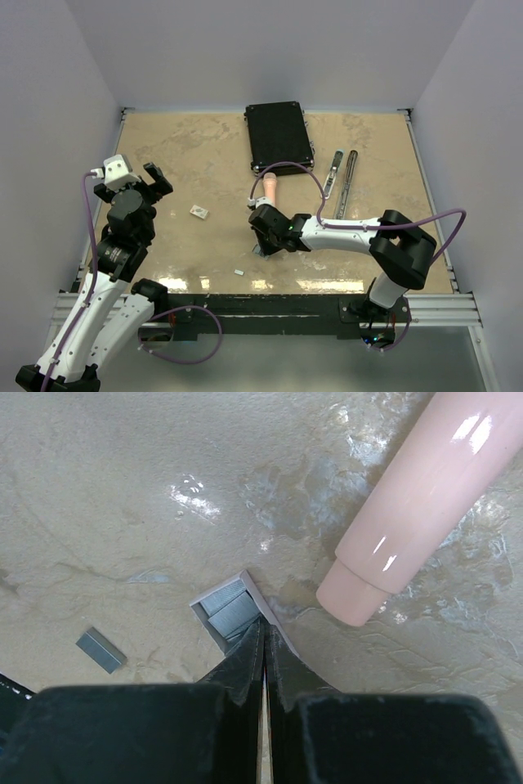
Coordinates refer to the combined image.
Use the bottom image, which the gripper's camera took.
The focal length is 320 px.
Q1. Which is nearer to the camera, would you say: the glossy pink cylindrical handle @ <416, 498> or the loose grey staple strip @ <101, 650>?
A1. The glossy pink cylindrical handle is in front.

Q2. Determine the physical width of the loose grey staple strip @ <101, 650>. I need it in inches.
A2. About 0.5 inches, judging by the image.

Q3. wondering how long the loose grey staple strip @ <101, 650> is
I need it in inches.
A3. 1.1 inches or so.

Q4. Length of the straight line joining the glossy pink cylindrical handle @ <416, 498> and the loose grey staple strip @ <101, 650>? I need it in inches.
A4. Approximately 6.9 inches.

